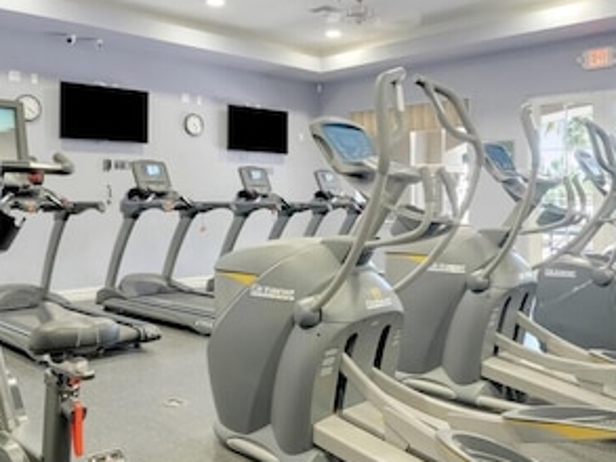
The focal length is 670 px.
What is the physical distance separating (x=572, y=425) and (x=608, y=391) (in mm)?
1382

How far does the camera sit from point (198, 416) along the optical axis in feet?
12.1

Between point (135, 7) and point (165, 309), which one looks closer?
point (165, 309)

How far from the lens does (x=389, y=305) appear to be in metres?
2.93

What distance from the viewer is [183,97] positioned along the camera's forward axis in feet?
29.0

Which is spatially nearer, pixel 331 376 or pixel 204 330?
pixel 331 376

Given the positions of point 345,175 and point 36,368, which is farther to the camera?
point 36,368

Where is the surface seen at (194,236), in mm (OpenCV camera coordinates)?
(-1518, 59, 8947)

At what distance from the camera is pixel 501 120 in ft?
27.5

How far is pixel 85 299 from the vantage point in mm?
7660

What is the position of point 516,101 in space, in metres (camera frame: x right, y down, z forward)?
(2.60, -1.62, 8.26)

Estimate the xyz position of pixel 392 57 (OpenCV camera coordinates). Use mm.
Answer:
(1107, -2295, 8696)

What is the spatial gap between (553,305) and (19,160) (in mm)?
3927

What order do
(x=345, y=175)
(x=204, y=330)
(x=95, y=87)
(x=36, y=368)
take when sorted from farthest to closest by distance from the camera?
(x=95, y=87)
(x=204, y=330)
(x=36, y=368)
(x=345, y=175)

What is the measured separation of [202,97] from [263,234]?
7.02 feet

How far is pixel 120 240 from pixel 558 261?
160 inches

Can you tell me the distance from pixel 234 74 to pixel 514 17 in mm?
3895

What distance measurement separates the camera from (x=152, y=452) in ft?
10.4

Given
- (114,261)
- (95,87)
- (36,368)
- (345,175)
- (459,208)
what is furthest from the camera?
(95,87)

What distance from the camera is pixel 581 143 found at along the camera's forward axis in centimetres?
775

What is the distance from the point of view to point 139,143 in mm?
8364

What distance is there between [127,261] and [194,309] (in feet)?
8.05

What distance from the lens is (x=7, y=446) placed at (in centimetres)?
180
